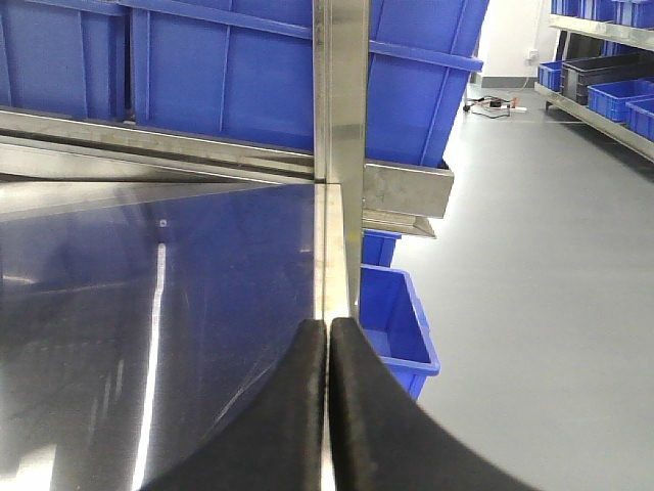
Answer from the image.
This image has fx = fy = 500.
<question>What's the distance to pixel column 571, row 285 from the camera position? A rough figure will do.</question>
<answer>About 1857 mm</answer>
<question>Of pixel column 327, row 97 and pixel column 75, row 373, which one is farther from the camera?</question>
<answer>Pixel column 327, row 97</answer>
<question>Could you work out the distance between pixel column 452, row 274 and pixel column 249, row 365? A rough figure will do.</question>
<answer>About 1681 mm</answer>
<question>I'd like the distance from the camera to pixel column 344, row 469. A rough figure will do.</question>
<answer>About 82 mm</answer>
